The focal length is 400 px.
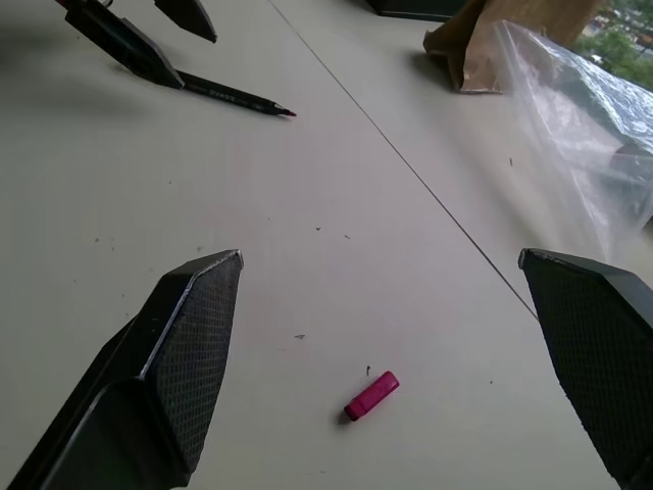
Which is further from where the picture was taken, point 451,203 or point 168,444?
point 451,203

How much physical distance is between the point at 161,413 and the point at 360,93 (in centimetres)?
37.1

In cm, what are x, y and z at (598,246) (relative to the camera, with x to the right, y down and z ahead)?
(22.3, 0.2, 32.0)

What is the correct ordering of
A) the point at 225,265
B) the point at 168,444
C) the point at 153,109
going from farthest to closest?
the point at 153,109 → the point at 225,265 → the point at 168,444

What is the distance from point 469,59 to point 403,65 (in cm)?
7.0

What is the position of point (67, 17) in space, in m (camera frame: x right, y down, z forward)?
(-0.158, -0.141, 0.248)

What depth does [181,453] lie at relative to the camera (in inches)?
2.57

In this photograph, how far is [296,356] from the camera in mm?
199

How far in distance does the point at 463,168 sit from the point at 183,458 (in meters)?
0.338

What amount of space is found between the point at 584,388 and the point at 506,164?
1.101ft

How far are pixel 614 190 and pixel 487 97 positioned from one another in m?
0.183

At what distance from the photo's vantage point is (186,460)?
6.7 centimetres

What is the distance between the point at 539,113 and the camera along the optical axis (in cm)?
36.2

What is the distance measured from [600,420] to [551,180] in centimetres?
32.8

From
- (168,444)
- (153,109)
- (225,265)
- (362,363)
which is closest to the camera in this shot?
(168,444)

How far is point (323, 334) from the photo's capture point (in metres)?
0.211

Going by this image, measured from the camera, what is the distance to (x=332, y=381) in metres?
0.195

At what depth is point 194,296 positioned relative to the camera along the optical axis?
0.073m

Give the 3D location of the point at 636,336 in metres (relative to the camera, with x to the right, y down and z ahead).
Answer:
(0.050, 0.015, 0.063)

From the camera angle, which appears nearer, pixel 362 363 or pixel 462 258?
pixel 362 363

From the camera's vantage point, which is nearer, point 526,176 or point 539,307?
point 539,307

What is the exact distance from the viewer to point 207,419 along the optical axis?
0.077 metres

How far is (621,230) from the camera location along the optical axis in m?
0.329
